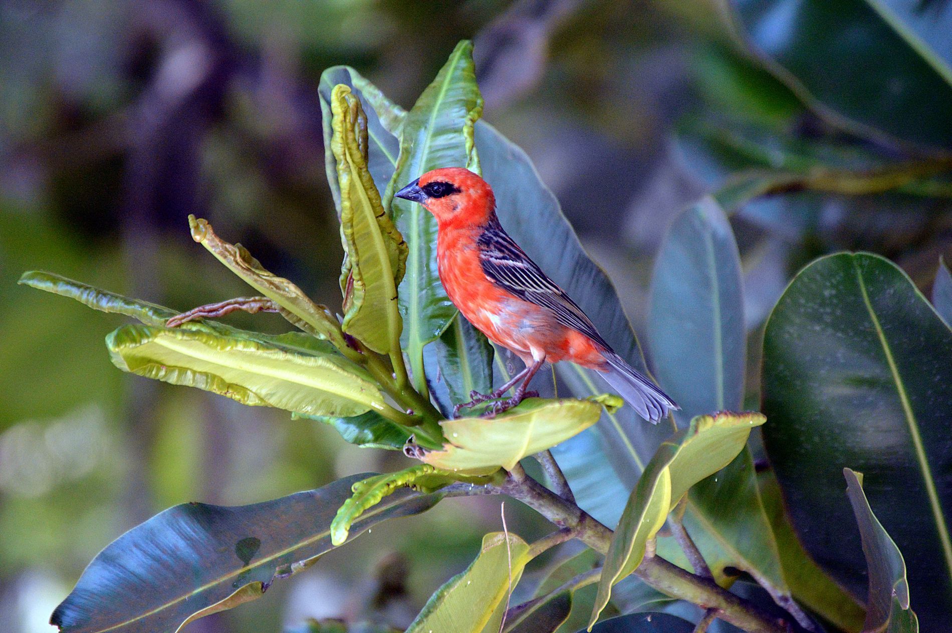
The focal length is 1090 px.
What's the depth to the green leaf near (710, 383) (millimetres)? 452mm.
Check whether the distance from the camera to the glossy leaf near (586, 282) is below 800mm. Yes.
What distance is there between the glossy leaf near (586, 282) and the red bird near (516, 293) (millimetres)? 44mm.
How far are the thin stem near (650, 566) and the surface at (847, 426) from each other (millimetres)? 100mm.
